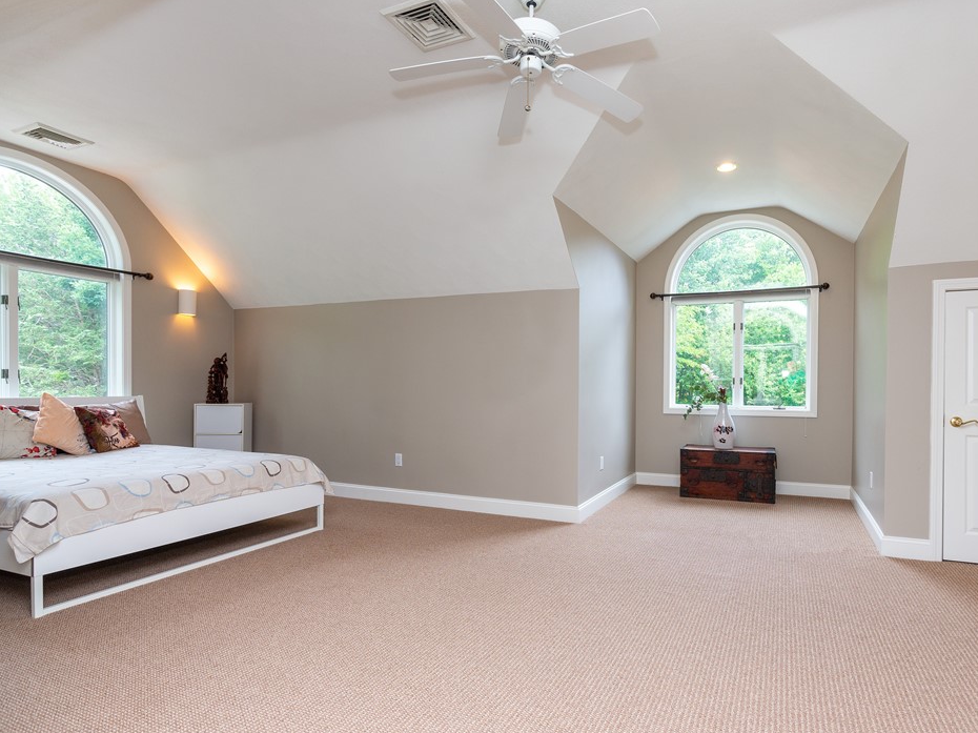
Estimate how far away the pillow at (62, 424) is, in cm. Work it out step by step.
Opposite edges: (33, 430), (92, 451)
Real size ≈ 48.3 cm
Size in the image = √((92 − 33)² + (451 − 430)²) = 63 px
Focal length ≈ 510 px
Distance from the camera = focal length × real size / size in the image = 510 × 48.3 / 63 = 391.0 cm
